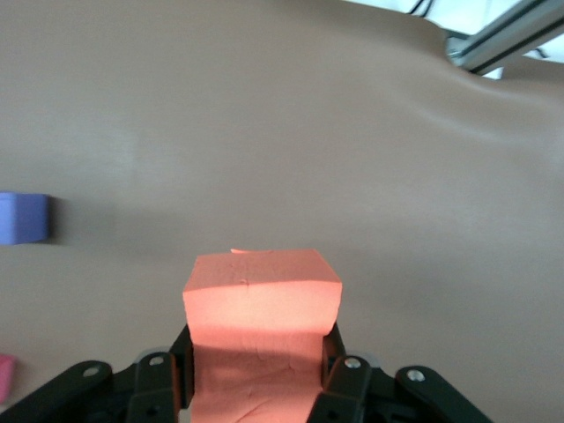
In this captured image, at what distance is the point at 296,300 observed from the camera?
5.25 inches

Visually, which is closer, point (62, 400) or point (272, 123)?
point (62, 400)

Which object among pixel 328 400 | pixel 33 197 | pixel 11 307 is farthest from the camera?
pixel 11 307

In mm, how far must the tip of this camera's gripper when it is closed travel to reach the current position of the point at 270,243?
295

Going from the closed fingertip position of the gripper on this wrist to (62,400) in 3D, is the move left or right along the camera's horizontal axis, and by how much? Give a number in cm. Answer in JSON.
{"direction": "left", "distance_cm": 5.1}

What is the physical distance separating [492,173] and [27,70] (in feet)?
2.05

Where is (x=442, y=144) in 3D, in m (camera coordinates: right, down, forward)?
(0.215, -0.097, 0.462)

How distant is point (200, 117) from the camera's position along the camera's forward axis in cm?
44.3

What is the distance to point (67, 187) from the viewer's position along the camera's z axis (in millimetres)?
440

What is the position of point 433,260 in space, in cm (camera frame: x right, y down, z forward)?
(20.5, 6.2, 47.1)

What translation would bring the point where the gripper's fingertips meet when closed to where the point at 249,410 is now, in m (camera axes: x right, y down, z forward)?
(-0.004, 0.016, -0.028)

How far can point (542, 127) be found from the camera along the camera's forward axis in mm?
468

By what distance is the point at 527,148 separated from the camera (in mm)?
469

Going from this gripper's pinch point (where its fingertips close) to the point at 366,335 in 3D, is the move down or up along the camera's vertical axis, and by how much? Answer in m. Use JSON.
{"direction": "down", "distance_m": 0.104}

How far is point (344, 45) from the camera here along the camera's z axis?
446 mm

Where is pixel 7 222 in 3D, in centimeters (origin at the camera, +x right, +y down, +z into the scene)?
(-31.3, 0.8, 38.2)

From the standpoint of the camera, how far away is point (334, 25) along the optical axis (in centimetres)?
44.4

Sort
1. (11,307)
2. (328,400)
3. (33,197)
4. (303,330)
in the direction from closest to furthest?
(328,400)
(303,330)
(33,197)
(11,307)

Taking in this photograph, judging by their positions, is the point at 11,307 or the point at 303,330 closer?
the point at 303,330

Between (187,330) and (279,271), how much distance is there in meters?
0.04

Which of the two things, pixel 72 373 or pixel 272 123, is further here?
pixel 272 123

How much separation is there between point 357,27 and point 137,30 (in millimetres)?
284

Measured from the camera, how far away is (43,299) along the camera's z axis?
44.7cm

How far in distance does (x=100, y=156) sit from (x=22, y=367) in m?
0.30

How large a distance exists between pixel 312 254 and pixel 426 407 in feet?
0.32

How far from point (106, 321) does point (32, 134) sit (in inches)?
10.25

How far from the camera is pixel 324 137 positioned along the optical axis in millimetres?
453
